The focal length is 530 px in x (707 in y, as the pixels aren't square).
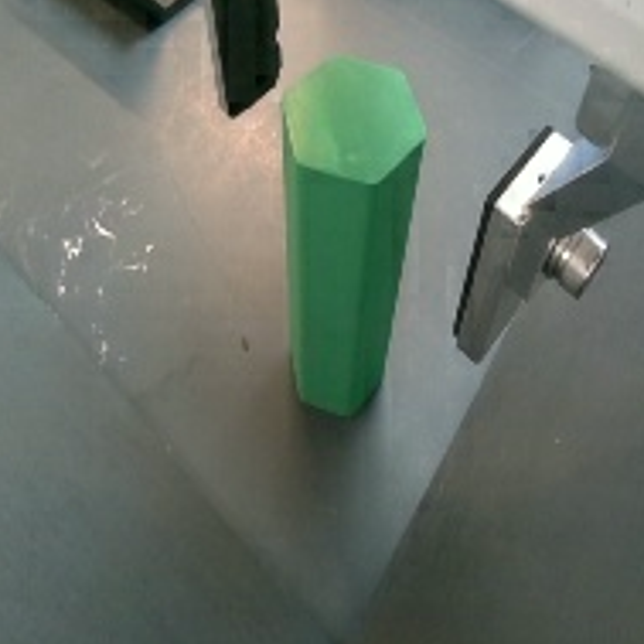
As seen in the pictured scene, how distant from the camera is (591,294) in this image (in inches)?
8.00

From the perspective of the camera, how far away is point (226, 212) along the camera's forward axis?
0.855 ft

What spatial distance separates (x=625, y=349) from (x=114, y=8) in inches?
12.66

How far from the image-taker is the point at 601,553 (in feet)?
0.437

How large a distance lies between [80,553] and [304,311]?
8.3 cm

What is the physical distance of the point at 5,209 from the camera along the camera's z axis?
25.9 centimetres

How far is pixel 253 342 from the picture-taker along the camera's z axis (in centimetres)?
23.0

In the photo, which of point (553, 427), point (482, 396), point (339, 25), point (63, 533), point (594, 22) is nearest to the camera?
point (594, 22)

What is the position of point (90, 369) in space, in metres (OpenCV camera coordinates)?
(-0.090, 0.014, 0.208)

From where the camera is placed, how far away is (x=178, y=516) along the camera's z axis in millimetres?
177

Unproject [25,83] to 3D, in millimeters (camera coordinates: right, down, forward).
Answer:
(-169, -102, 299)

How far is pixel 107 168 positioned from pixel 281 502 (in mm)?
162

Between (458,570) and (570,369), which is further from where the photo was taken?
(570,369)

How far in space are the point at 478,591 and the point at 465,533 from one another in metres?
0.019

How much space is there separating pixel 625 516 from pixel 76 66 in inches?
12.47

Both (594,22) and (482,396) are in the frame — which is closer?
(594,22)

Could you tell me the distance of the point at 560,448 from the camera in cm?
16.4

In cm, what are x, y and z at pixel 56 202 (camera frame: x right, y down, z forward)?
(-13.2, -4.4, 26.2)

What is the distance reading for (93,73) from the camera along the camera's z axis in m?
0.304

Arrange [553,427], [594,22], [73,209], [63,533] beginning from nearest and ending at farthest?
1. [594,22]
2. [63,533]
3. [553,427]
4. [73,209]

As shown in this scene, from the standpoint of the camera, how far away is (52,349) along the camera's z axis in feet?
0.673

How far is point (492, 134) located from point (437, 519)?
0.174m

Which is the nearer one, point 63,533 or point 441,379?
point 63,533
